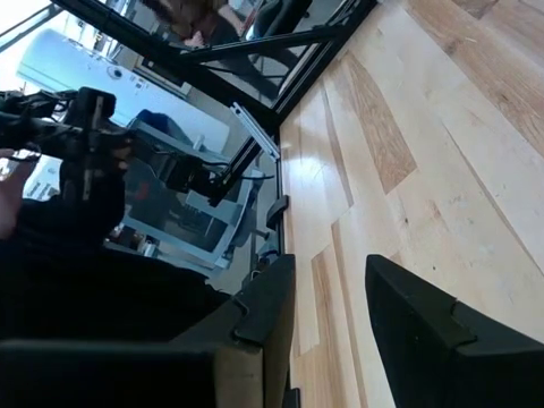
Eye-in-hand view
Is it more than 10 cm from the camera to point <541, 34>? Yes or no?
Answer: yes
What's the range from the camera to point <70, 375>? (Unit: centimetres)
Answer: Looks like 3.7 cm.
How far is point <377, 371> from where the picture was taken? (Unit: centimetres)
Answer: Somewhere near 30.4 cm.
Find the distance between point <185, 188> and the camera. (Unit: centimetres)
Answer: 89.0 cm, roughly.
Could you tell me how far apart point <535, 269> and point <313, 292> really are? (Unit: centimetres)
Answer: Around 24.7 cm, point to point.
Depth-wise, how much farther is point <535, 269> than point <469, 322>? (Unit: centimetres)
Answer: Around 16.6 cm deeper.
Next, the distance between point <377, 371> and point <185, 188>. (Unit: centimetres)
Answer: That's roughly 67.9 cm.
